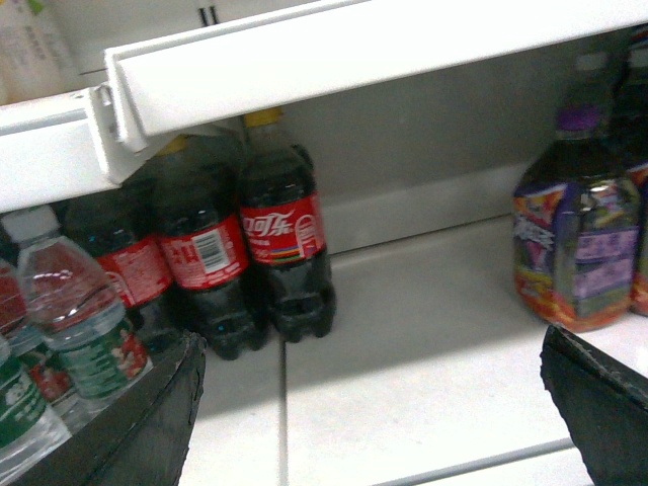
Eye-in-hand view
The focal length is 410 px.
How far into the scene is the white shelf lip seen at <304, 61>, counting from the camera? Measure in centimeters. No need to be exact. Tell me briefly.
Somewhere near 15 centimetres.

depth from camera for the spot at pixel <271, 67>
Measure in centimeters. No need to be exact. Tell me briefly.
Close to 15 centimetres.

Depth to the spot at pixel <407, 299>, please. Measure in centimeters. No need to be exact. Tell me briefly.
Somewhere near 48 centimetres.

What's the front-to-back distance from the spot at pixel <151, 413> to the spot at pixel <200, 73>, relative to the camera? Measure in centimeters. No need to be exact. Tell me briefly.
Approximately 8 centimetres.

